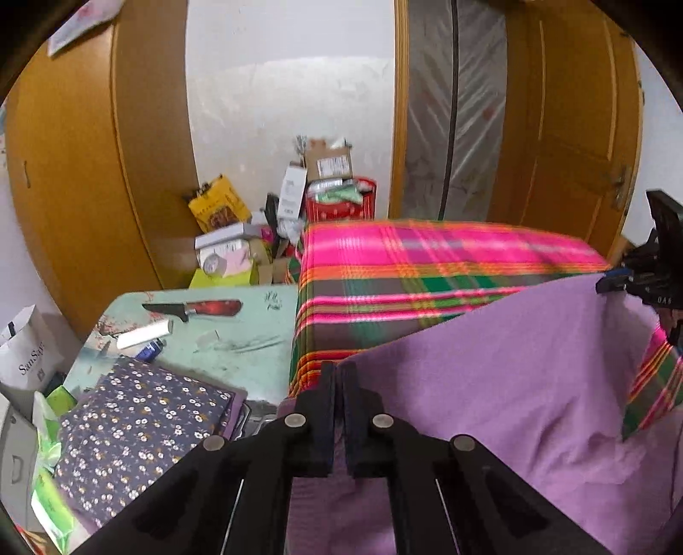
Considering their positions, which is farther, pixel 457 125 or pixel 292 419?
pixel 457 125

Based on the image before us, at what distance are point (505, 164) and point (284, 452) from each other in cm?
186.4

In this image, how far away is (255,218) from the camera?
1.223m

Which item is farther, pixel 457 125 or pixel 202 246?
pixel 457 125

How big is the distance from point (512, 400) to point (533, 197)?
1.485 metres

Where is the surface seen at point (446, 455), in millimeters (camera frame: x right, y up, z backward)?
(32, -47, -63)

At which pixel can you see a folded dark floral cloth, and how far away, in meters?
[141,427], 0.206 meters

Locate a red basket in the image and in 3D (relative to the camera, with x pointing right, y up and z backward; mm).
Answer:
(341,205), at (10, 360, -957)

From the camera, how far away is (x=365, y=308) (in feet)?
0.932

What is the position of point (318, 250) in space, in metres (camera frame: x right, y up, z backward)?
(-0.031, 0.071, -0.381)

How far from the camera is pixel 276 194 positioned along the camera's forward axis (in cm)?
116.6

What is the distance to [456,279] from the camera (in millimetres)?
326

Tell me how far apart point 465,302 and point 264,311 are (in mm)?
334

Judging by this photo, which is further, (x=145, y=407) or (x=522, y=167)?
(x=522, y=167)

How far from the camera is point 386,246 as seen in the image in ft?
1.278

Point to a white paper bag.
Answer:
(25, 358)

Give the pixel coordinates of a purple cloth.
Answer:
(512,376)

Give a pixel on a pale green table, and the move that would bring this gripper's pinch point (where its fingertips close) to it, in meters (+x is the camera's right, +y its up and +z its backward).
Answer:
(255,341), offset (-0.134, -0.034, -0.275)

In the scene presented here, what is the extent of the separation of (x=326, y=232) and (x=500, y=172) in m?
1.609

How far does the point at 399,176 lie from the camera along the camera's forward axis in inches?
45.84

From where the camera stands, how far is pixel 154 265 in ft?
2.414

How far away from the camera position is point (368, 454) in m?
0.066

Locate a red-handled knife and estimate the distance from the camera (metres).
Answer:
(192, 309), 0.450 metres
